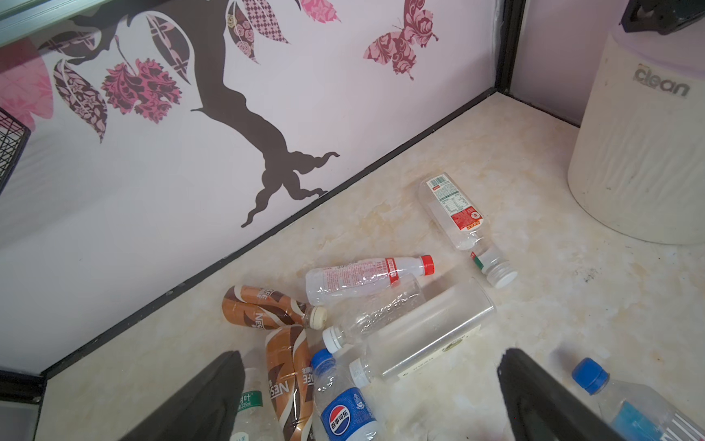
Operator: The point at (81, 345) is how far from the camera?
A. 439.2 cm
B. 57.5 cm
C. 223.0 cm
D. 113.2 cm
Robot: B
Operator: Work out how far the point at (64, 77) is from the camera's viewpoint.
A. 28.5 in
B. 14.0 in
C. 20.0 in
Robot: B
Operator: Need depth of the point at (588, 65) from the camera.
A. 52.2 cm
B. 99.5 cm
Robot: A
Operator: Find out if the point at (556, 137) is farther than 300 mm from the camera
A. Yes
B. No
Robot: A
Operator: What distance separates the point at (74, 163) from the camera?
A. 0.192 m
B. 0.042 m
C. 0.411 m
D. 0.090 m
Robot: C
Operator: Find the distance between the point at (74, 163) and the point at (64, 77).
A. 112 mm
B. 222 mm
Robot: A
